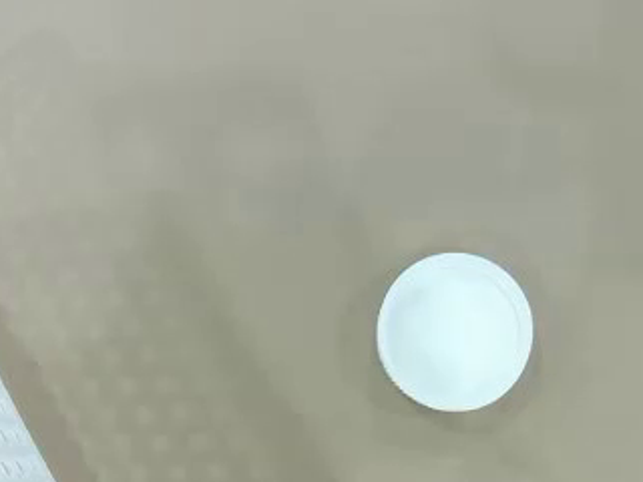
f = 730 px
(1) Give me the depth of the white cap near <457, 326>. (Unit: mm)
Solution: 241 millimetres
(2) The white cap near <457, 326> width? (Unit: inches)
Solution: 2.1 inches
